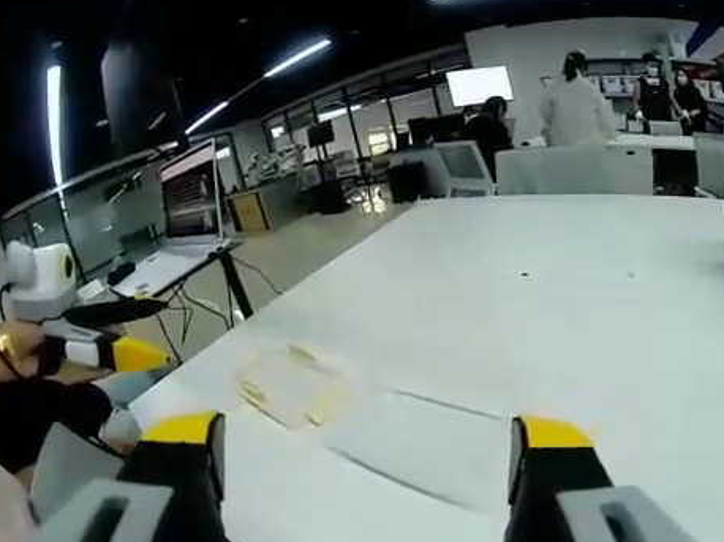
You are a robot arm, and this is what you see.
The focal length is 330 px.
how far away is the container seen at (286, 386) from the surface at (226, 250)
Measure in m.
Roughly 0.392 m.

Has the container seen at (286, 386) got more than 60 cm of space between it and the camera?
no

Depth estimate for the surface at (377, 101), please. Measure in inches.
Maybe 193.2 in.

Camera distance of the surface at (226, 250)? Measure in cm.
71.2 cm from the camera.

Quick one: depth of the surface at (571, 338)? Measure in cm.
The depth is 37.8 cm.

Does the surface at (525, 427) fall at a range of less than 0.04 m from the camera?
no

